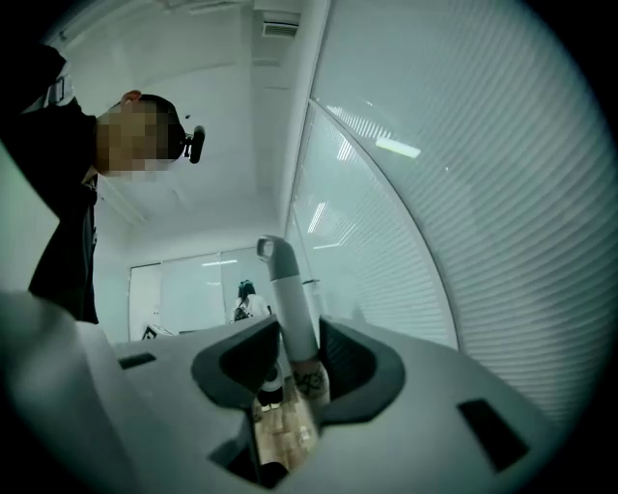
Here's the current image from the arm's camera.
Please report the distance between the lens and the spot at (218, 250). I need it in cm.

235.8cm

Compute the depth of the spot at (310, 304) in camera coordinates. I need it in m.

0.696m

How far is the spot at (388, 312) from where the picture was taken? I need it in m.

0.538m

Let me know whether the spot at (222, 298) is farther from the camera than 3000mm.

No

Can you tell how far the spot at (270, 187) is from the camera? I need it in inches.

113.0in

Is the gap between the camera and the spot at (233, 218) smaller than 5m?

Yes

